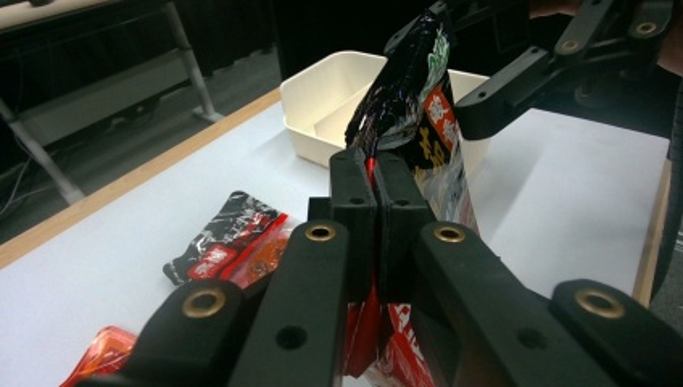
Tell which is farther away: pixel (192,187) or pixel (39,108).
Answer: pixel (39,108)
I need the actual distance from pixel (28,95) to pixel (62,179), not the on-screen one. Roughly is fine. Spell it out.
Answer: forty-eight centimetres
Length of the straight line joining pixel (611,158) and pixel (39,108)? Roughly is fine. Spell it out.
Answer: one hundred eighty-four centimetres
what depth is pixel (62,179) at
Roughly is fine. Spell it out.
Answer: one hundred forty-seven centimetres
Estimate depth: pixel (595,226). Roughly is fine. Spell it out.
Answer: thirty-three centimetres
